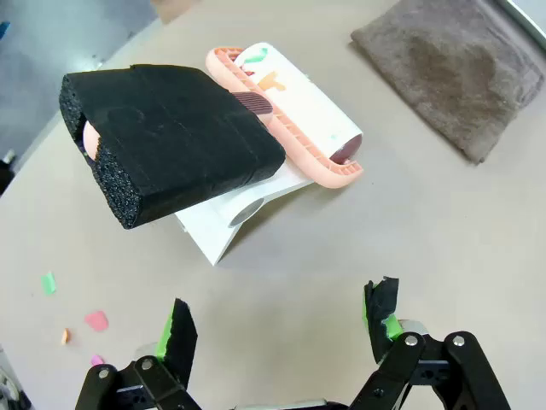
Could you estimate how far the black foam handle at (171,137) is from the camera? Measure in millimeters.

Its depth is about 113 mm.

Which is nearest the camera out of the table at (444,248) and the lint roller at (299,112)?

The lint roller, by the look of it.

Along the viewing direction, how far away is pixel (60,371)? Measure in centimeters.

Maybe 25.0 cm.

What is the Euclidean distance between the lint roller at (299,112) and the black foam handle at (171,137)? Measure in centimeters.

My estimate is 9.4 cm.

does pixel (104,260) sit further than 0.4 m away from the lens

no

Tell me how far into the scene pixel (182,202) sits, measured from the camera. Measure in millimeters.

Roughly 110 mm from the viewpoint.

